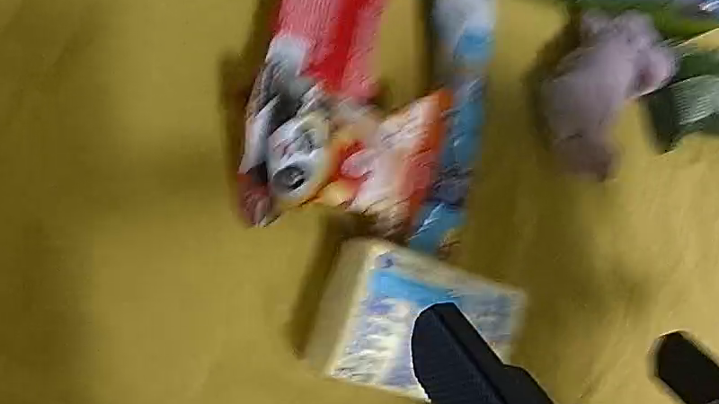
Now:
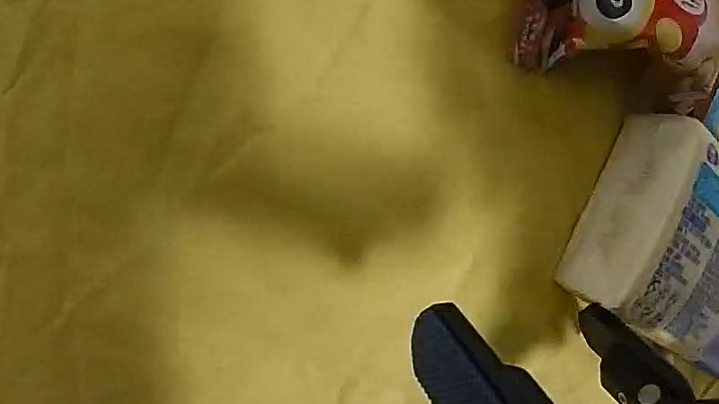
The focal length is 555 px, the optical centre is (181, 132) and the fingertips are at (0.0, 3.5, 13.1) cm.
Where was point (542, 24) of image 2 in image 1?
[255, 196]
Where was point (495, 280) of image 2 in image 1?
[251, 365]
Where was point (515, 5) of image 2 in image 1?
[237, 186]
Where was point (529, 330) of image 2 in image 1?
[287, 395]
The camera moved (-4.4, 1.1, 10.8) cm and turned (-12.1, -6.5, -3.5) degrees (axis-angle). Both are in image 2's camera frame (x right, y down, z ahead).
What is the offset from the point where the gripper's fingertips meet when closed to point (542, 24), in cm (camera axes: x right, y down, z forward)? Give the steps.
Same point in image 1: (255, 196)
Lens distortion: too large to triangulate
Depth ≈ 13.7 cm
Right of the camera ≈ 10.7 cm
Down from the camera ≈ -3.2 cm
Offset = (right, down, depth) − fingertips = (10.7, -3.2, 13.7) − (0.0, 3.5, 13.1) = (10.7, -6.7, 0.6) cm
Is that point where the fingertips would close? no
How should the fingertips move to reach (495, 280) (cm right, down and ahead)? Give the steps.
Same point in image 1: (251, 365)
Lens distortion: too large to triangulate
Depth ≈ 15.2 cm
Right of the camera ≈ 10.0 cm
Down from the camera ≈ 4.7 cm
Offset = (right, down, depth) − fingertips = (10.0, 4.7, 15.2) − (0.0, 3.5, 13.1) = (10.0, 1.2, 2.1) cm
Is that point where the fingertips would close? no
